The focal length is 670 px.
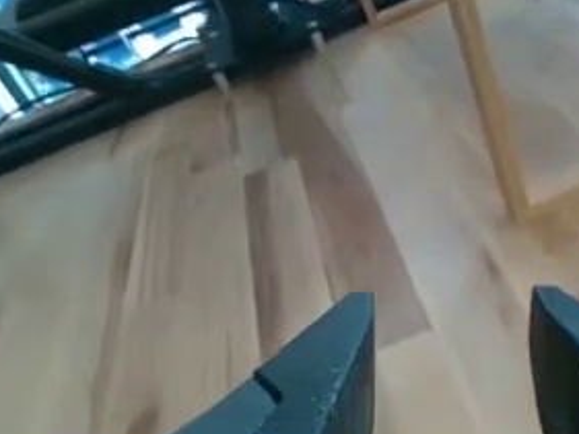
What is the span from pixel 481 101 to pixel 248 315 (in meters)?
0.176

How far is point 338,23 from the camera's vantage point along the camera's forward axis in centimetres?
70.1

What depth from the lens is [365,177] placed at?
0.453 meters

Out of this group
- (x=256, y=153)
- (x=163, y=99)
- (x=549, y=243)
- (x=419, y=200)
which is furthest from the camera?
(x=163, y=99)

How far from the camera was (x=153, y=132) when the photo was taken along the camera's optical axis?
0.675m

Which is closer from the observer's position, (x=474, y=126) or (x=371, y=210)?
(x=371, y=210)

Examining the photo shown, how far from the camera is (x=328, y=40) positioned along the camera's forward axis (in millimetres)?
699

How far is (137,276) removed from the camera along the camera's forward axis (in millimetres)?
471

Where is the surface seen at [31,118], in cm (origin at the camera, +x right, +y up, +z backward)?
(-28.5, 11.2, -79.9)

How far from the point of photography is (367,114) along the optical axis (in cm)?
52.9

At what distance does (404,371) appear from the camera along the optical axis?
306 mm

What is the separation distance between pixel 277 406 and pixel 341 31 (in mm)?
673

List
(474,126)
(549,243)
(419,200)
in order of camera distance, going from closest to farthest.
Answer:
(549,243)
(419,200)
(474,126)

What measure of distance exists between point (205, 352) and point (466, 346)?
14.7 cm

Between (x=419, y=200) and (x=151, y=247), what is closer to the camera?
(x=419, y=200)

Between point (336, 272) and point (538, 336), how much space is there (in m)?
0.294

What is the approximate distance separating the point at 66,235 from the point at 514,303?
38.3 cm

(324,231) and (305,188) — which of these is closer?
(324,231)

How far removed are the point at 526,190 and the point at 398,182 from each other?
0.292ft

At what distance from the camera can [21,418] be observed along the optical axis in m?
0.398

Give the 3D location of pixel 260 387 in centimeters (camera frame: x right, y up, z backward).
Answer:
(-0.3, -1.8, -7.2)

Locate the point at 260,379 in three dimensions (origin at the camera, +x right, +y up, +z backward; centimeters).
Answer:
(-0.3, -1.8, -7.4)

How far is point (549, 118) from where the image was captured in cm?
42.1
